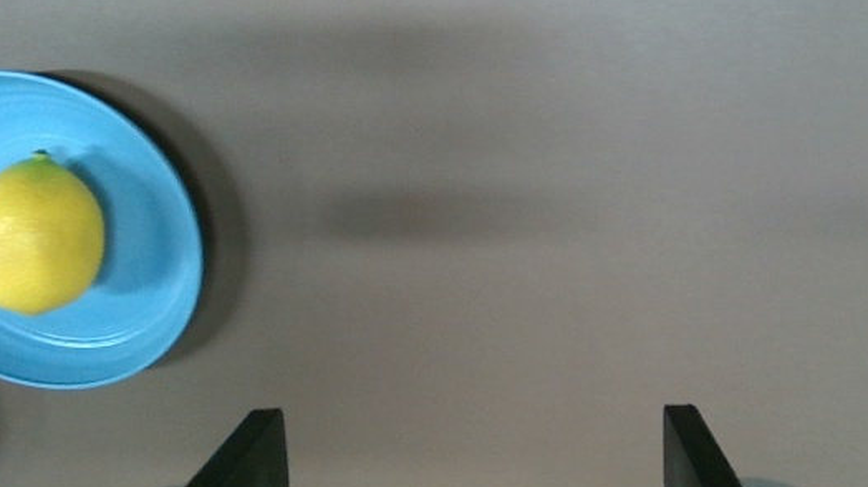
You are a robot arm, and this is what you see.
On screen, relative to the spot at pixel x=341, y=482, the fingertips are higher.
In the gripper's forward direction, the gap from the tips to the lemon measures 17.8 cm.
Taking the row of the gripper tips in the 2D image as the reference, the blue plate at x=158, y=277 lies above it.
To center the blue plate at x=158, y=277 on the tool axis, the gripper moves 21.1 cm left and 2.7 cm down.
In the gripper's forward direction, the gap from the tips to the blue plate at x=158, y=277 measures 23.3 cm.
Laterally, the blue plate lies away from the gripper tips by 21.1 cm left.
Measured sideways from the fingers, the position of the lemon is 24.1 cm left.
